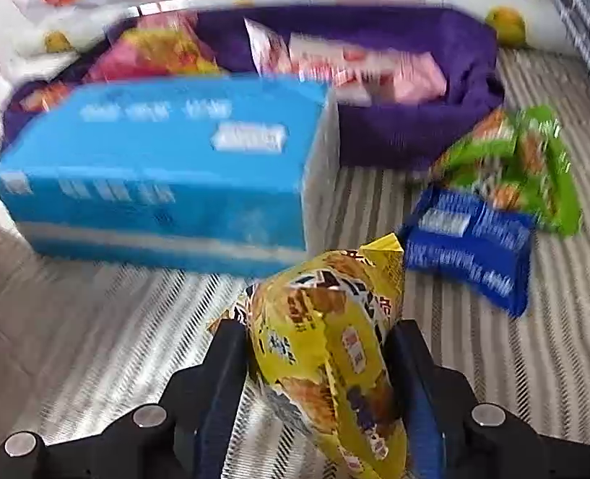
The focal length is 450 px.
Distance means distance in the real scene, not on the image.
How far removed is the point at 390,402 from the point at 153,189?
0.11 metres

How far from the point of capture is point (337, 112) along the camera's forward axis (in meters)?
0.21

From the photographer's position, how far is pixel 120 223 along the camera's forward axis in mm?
177

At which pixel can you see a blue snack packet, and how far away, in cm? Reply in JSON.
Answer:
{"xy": [473, 249], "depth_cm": 17.1}

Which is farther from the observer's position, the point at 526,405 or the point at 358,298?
the point at 526,405

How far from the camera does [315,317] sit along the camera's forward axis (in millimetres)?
96

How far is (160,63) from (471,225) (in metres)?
0.21

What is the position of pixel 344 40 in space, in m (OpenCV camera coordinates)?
(0.042, -0.177, 0.364)

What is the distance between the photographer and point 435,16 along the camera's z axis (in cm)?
34.0

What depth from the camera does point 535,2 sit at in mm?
332

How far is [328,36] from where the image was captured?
1.218 ft

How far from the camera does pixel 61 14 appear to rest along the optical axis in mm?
445

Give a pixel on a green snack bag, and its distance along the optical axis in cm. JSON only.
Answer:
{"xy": [520, 159], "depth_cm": 17.7}

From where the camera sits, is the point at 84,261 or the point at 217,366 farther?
the point at 84,261

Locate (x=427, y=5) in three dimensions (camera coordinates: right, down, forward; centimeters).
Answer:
(11.6, -20.7, 34.2)

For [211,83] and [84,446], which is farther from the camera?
[211,83]

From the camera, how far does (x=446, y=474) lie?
66mm

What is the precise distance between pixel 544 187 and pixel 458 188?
4.4 cm

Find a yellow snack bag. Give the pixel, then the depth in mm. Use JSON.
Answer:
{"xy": [332, 353], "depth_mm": 95}

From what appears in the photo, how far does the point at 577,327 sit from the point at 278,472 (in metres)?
0.13
